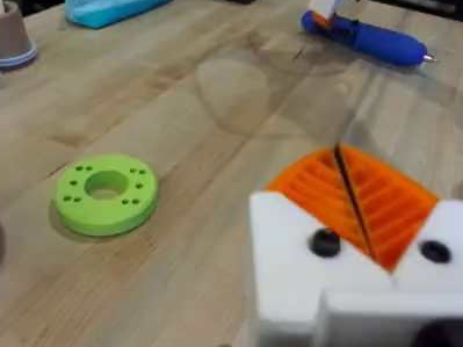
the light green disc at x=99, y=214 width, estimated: 0.08 m
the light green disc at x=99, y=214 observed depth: 0.35 m
